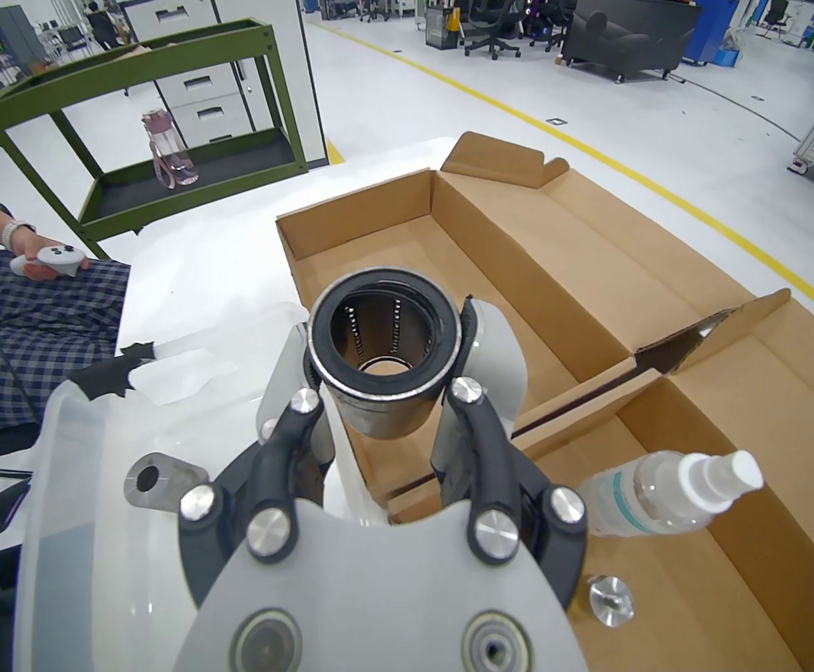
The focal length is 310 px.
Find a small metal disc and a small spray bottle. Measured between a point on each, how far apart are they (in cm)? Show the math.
Small metal disc: at (610, 600), depth ≈ 15.1 cm
Small spray bottle: at (661, 492), depth ≈ 13.4 cm
Difference across the image ≈ 7.2 cm
Depth difference = 15.1 - 13.4 = 1.7 cm
Straight-line distance = √(difference across the image² + depth difference²) = √(7.2² + 1.7²) = 7.4 cm
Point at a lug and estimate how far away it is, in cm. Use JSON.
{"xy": [158, 479], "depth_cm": 22.4}
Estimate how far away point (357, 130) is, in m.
2.16
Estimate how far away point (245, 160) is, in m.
1.03
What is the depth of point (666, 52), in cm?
251.3
